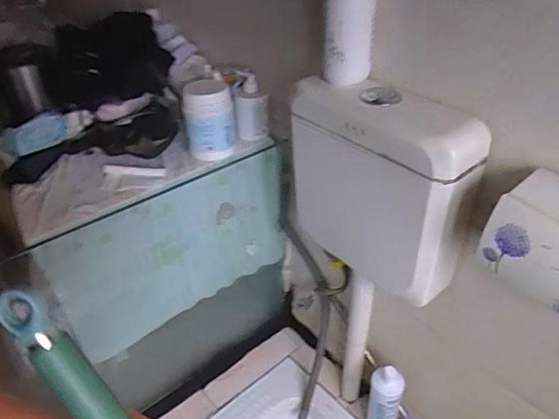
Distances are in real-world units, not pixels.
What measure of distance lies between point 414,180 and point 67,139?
2.759 ft

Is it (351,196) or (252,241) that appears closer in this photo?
(351,196)

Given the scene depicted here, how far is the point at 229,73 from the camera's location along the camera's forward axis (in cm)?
111.5

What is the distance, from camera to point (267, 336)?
1.484 metres

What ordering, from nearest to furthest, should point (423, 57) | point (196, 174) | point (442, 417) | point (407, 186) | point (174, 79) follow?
point (423, 57) < point (407, 186) < point (196, 174) < point (442, 417) < point (174, 79)

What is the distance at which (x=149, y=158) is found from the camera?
41.84 inches

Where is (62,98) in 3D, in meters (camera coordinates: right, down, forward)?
(-0.530, -0.272, 1.156)

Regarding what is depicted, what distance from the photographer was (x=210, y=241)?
113.4 cm

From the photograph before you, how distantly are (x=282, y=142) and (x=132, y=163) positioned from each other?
0.342 meters

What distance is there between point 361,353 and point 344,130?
64.3cm

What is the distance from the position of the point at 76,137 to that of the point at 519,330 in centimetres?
106.3

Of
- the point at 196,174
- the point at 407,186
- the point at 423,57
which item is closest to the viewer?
the point at 423,57

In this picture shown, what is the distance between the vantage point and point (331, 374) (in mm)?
1357

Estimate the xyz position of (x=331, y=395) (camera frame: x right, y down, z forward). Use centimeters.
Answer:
(14.6, 52.6, 132.0)

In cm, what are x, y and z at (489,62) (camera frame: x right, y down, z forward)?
(29.9, -21.0, 67.0)

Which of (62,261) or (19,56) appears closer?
(62,261)

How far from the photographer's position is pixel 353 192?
0.961 m

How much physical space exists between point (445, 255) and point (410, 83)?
295mm

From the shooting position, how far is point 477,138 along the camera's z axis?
674 mm

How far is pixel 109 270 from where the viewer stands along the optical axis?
1.013 m

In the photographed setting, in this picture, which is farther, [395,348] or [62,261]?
[395,348]

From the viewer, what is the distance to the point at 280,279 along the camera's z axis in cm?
139.8

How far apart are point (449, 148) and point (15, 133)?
95.0 cm
